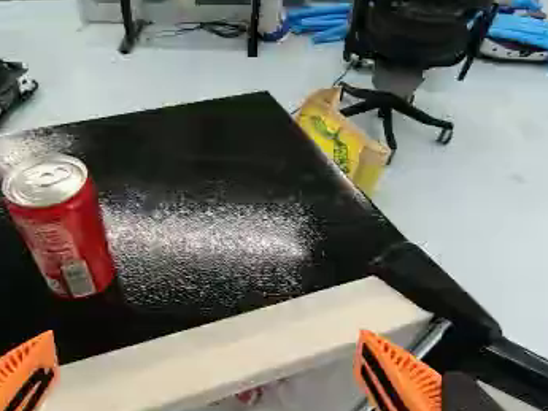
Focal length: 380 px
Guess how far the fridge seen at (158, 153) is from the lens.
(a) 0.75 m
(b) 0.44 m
(b) 0.44 m
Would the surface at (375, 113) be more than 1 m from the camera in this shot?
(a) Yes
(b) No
(a) Yes
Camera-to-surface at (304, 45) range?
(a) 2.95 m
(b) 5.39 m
(a) 2.95 m
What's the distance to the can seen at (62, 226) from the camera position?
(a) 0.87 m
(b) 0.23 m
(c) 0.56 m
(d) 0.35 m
(b) 0.23 m
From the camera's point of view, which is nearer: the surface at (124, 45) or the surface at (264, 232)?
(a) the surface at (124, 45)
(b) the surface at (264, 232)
(b) the surface at (264, 232)
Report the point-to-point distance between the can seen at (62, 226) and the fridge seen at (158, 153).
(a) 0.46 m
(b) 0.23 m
(b) 0.23 m
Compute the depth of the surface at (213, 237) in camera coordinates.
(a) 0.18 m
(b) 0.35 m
(b) 0.35 m
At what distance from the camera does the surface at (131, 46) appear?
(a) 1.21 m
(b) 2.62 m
(b) 2.62 m
